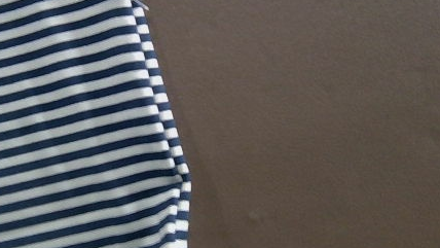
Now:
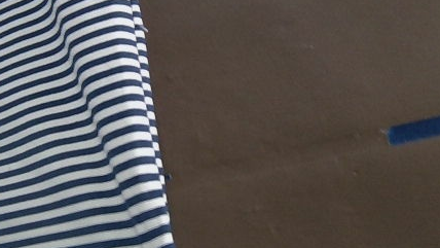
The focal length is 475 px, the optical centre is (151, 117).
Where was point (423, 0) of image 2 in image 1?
out of view
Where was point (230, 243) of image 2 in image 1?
out of view
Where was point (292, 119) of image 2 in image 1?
out of view
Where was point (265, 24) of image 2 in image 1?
[405, 135]
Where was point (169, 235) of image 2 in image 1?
moved
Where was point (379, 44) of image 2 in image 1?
out of view
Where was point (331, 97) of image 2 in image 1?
out of view
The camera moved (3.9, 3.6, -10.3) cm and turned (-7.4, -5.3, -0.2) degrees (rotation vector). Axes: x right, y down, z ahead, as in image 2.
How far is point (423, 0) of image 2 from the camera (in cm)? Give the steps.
Same point in image 1: out of view, so can't triangulate
Depth by eye ~ 24.3 cm
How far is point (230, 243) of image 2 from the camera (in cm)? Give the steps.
Same point in image 1: out of view, so can't triangulate
Depth by eye ~ 26.9 cm
